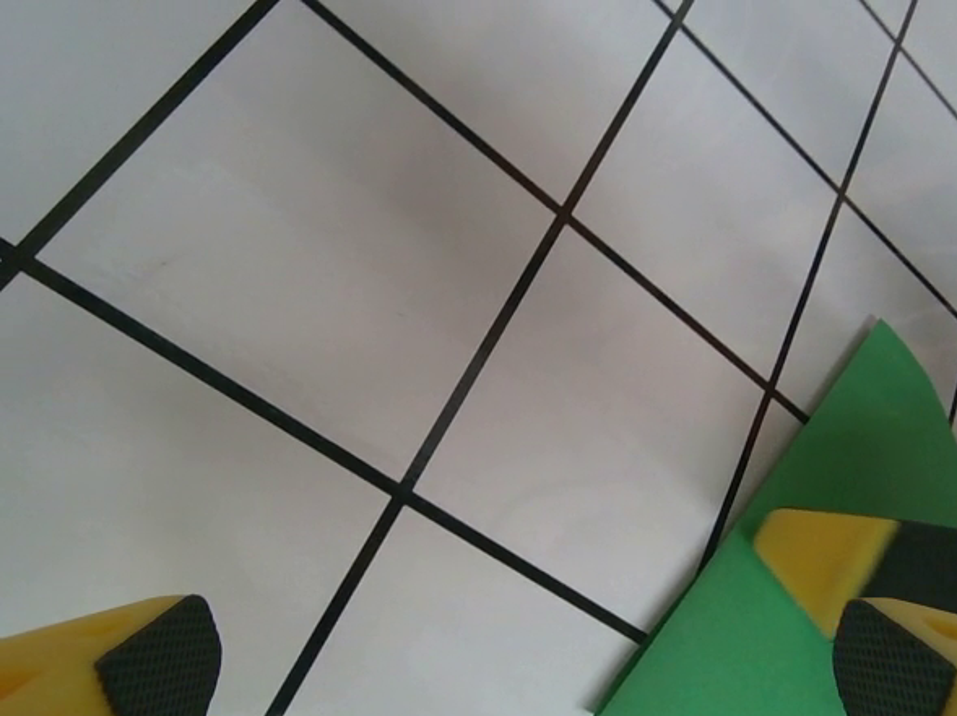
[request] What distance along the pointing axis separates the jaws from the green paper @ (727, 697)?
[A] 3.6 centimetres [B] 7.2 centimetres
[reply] [B] 7.2 centimetres
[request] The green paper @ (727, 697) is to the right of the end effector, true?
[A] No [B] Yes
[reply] [B] Yes
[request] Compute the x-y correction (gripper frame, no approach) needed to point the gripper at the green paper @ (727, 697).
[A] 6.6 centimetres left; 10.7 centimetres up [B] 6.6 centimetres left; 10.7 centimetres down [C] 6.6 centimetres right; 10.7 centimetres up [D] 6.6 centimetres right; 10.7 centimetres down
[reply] [D] 6.6 centimetres right; 10.7 centimetres down
